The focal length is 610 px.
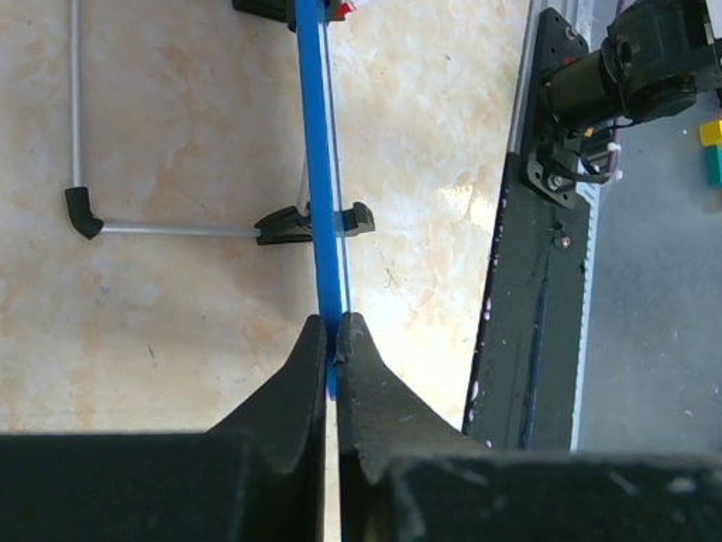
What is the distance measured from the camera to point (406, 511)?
0.034 m

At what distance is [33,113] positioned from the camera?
0.933ft

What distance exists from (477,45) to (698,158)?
41.1 centimetres

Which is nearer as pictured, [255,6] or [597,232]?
[255,6]

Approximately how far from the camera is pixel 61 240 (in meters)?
0.285

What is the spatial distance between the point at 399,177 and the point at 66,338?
249 millimetres

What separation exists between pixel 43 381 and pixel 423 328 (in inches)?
9.70

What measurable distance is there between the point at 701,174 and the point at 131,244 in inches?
28.32

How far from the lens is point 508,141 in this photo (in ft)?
1.733

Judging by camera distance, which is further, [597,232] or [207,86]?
[597,232]

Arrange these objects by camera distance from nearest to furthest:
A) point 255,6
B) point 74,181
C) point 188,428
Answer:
point 74,181 < point 188,428 < point 255,6

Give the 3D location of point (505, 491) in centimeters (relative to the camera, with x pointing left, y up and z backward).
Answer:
(-0.8, -1.2, -3.3)

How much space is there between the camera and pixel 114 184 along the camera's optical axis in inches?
12.02

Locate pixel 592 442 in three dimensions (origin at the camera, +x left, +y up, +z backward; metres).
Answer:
(-0.196, -0.145, -0.529)

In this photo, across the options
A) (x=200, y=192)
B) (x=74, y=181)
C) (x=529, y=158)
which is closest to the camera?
(x=74, y=181)

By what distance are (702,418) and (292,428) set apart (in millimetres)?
703

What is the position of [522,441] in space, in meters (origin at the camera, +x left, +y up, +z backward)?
(-0.122, -0.129, -0.474)

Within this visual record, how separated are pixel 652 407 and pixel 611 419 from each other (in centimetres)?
7.5

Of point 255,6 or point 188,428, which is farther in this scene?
point 255,6

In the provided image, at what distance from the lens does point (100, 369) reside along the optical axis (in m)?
0.288

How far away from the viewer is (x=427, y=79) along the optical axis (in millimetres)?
475

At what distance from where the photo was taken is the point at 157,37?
0.332 metres

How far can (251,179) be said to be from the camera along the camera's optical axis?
0.357 metres
